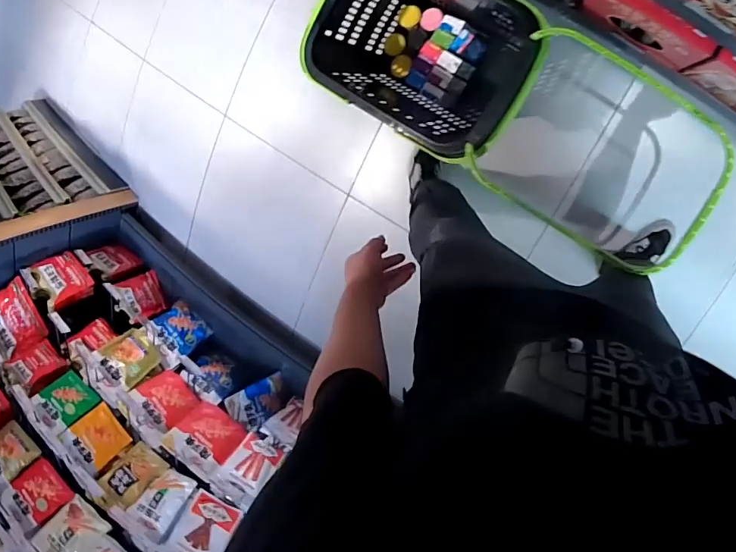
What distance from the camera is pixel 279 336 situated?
5.643 feet

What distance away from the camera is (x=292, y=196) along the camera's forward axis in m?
1.741

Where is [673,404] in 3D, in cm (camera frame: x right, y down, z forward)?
(21.0, 10.0, 27.3)

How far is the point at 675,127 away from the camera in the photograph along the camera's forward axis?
3.357 ft

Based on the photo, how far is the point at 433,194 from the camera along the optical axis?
1.149 meters

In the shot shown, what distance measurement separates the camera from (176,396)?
4.693 feet

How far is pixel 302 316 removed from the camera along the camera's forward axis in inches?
66.39

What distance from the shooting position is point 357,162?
168.5cm

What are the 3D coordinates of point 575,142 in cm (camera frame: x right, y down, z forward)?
(54.7, -36.0, 112.6)

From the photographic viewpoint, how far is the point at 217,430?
1345mm

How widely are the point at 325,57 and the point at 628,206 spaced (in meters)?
0.912

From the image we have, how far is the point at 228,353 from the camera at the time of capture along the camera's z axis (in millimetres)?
1721

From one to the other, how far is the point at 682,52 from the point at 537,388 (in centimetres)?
86.7

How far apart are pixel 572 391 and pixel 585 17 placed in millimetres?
1053

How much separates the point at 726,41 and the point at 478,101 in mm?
682

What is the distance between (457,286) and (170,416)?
45.47 inches

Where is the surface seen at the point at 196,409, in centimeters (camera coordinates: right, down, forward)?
(-58.4, 43.3, 142.2)

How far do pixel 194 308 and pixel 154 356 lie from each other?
26.5cm
